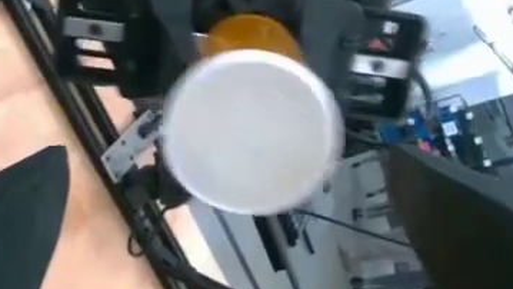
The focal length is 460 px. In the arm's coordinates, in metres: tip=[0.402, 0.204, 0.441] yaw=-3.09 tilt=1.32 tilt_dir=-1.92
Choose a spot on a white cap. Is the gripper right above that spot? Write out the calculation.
White cap: at (253, 132)
Going straight down, the gripper lands at: (192, 181)
Error right in the picture ≈ 0.003 m
Error up in the picture ≈ 0.010 m
Picture right, in the arm's axes = (cos(yaw), sin(yaw)) = (cos(-3.09), sin(-3.09)) = (-0.999, -0.052)
Picture up, in the arm's axes = (-sin(yaw), cos(yaw)) = (0.052, -0.999)
Move = error right × picture right + error up × picture up = 0.003 × (-0.999, -0.052) + 0.010 × (0.052, -0.999) = (-0.002, -0.010) m
Goal = tip + move = (0.402, 0.204) + (-0.002, -0.010) = (0.400, 0.194) m
Distance to move = √((-0.002)² + (-0.010)²) = 0.010 m
Lined up (within 0.02 m)? 0.010 < 0.02, so yes
